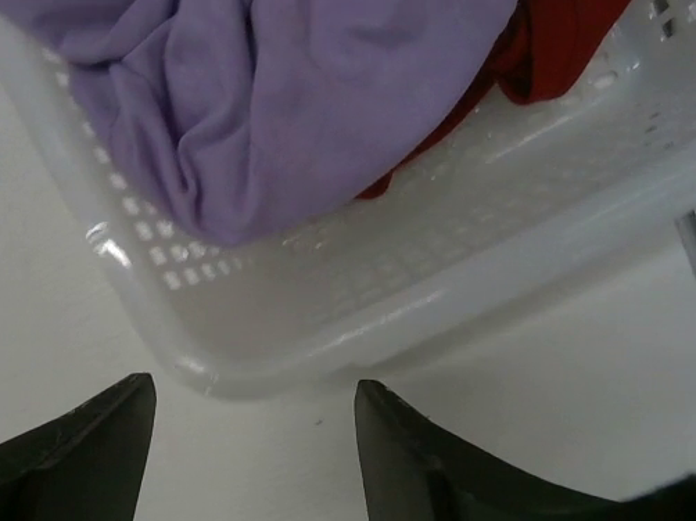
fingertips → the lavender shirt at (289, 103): 0.097 metres
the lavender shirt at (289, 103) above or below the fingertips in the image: above
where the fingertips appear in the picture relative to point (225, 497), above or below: above
